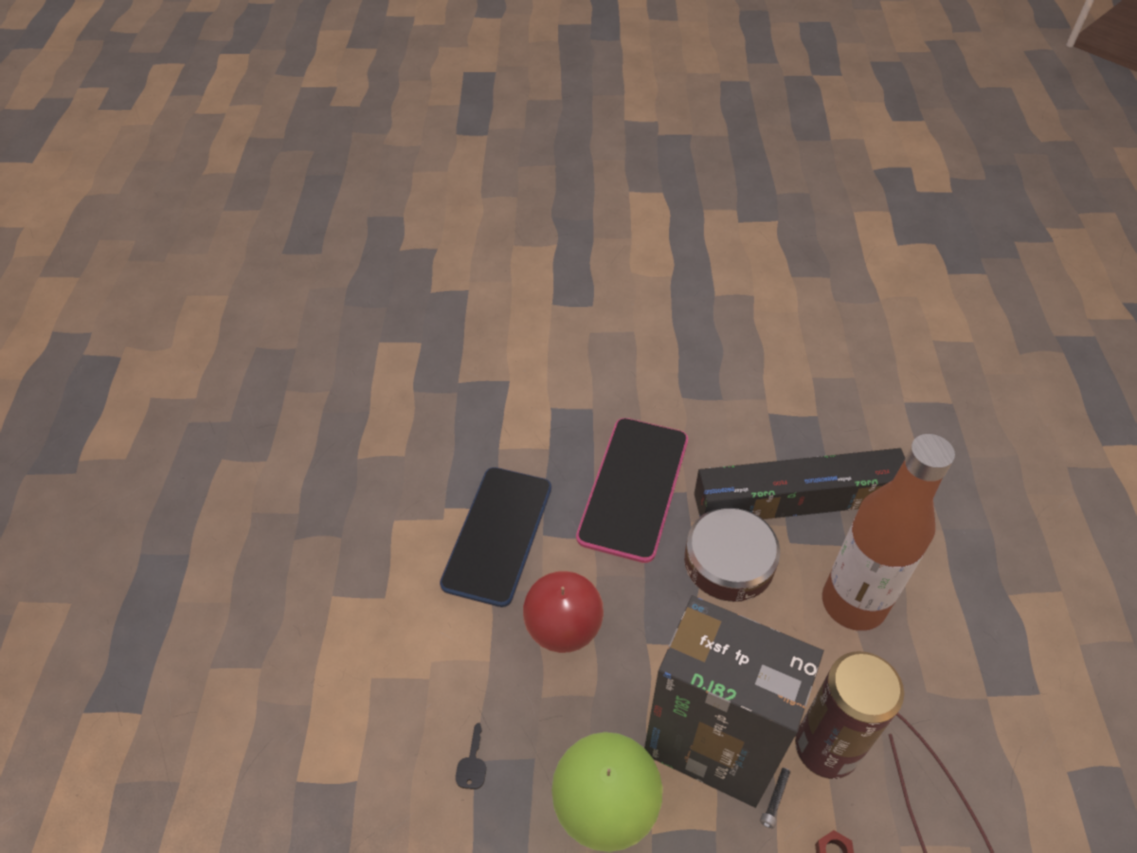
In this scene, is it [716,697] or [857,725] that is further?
[857,725]

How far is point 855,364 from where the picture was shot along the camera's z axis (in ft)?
3.324

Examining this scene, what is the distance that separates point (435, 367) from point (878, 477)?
48.2cm

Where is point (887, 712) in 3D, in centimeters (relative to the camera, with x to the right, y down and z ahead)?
(22.2, 19.9, 63.3)

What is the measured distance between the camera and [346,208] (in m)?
1.187

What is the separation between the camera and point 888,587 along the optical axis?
75.1cm

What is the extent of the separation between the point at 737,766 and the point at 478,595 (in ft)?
0.908

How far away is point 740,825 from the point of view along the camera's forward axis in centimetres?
71.5

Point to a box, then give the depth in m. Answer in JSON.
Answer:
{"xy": [797, 483], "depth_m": 0.861}

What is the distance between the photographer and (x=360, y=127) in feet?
4.258

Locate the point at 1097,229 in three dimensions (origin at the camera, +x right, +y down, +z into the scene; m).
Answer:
(0.671, -0.249, 1.152)

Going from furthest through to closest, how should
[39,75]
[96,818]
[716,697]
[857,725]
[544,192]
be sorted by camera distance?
1. [39,75]
2. [544,192]
3. [96,818]
4. [857,725]
5. [716,697]

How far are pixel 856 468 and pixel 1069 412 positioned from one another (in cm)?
28.2

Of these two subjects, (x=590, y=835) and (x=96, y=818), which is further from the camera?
(x=96, y=818)

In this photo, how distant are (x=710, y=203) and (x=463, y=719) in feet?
2.418

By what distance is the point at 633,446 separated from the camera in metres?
0.934

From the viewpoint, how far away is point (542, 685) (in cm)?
78.6

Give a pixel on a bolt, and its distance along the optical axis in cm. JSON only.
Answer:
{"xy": [775, 800], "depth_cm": 71.7}

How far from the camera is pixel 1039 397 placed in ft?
3.222
